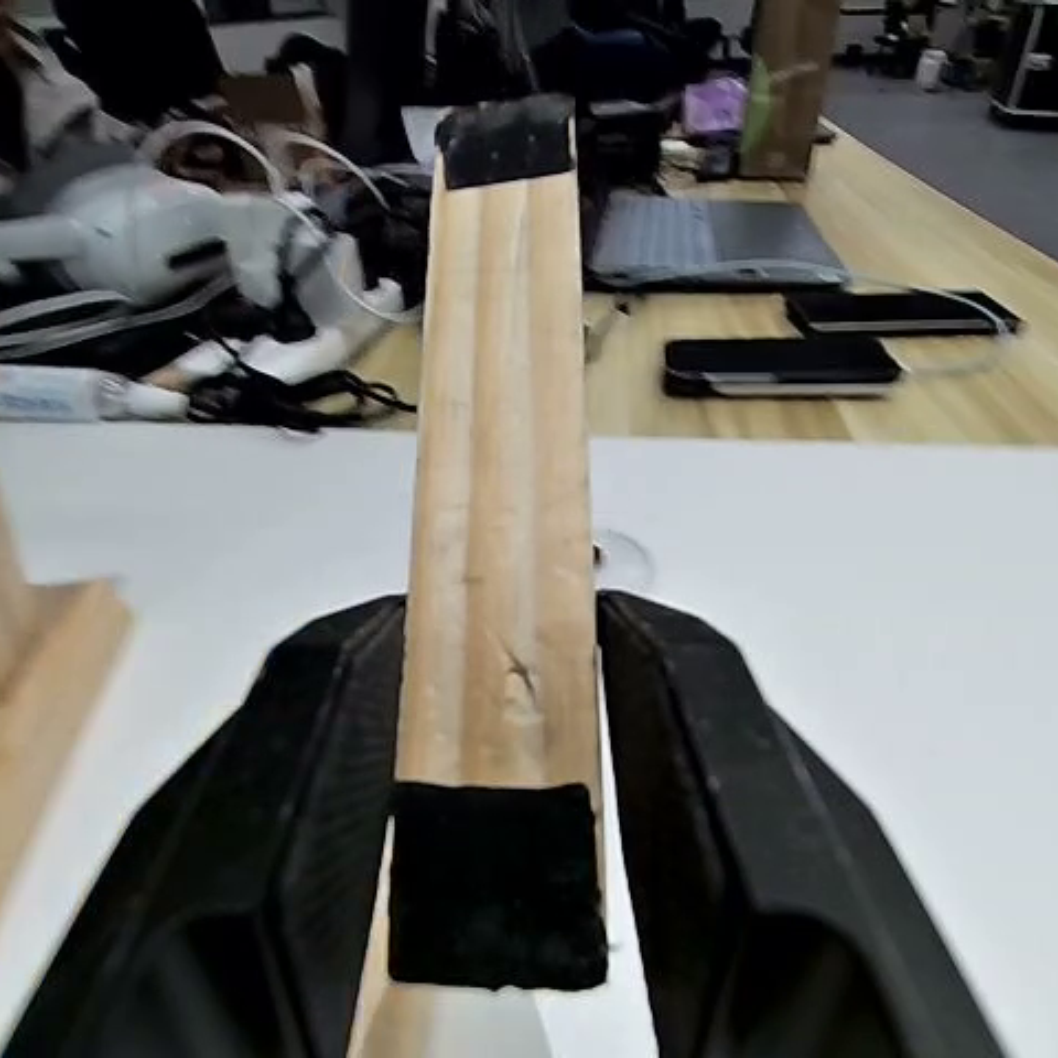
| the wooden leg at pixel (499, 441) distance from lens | 11.5 centimetres |
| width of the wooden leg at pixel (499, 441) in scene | 2.9 centimetres |
